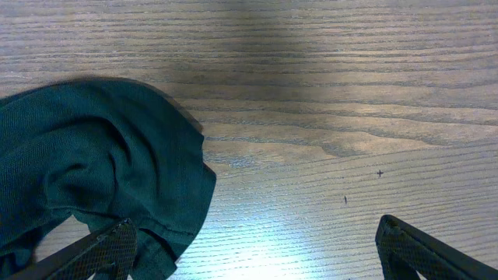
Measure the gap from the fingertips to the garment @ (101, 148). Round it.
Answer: approx. 5 inches
